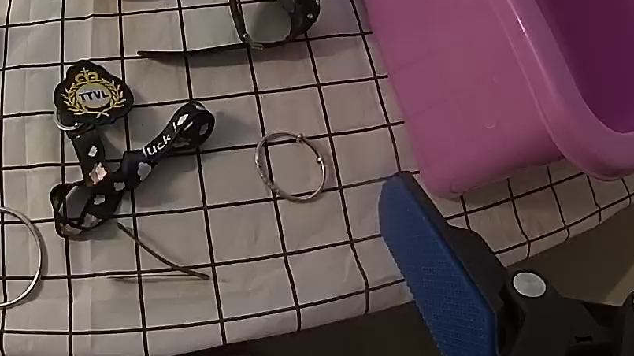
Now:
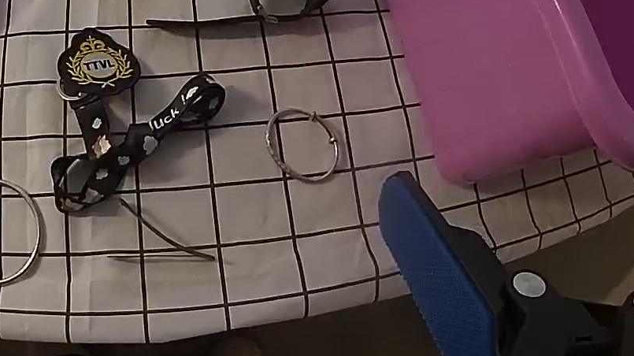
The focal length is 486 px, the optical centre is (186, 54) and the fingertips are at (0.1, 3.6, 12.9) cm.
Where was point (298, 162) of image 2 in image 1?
[287, 183]
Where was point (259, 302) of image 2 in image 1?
[253, 317]
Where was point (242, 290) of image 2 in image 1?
[237, 306]
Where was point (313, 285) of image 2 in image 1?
[304, 299]
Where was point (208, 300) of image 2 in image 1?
[204, 316]
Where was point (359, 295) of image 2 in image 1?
[350, 308]
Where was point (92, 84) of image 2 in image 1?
[87, 114]
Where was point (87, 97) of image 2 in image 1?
[82, 126]
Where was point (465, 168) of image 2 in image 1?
[450, 182]
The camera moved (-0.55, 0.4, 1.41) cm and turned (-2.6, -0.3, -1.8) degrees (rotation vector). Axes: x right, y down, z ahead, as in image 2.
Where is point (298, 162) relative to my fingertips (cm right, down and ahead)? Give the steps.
Match in image 1: (287, 183)
Lens distortion: small
Without the rotation = (287, 183) rotated by (2.6, 0.3, 1.8) degrees = (285, 163)
Disparity in x = 285 - 298 = -13 px
Pixels from centre = 285 - 186 = 99 px
Depth = (focal length * move right - pixels from centre * move ahead) / disparity = (486 * (-0.55) - 99 * 1.41) / (-13) = (-267.3 - 139.59) / (-13) = -406.89 / (-13) = 31.3 cm
Right of the camera ≈ 7.5 cm
Down from the camera ≈ 7.2 cm
Offset = (right, down, depth) - fingertips = (7.5, 7.2, 31.3) - (0.1, 3.6, 12.9) = (7.4, 3.6, 18.4) cm
Between the fingers? no
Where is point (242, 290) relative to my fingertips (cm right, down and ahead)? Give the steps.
Match in image 1: (237, 306)
Lens distortion: too large to triangulate
Depth by eye ≈ 26.4 cm
Right of the camera ≈ 3.4 cm
Down from the camera ≈ 14.1 cm
Offset = (right, down, depth) - fingertips = (3.4, 14.1, 26.4) - (0.1, 3.6, 12.9) = (3.3, 10.5, 13.5) cm
Between the fingers? no
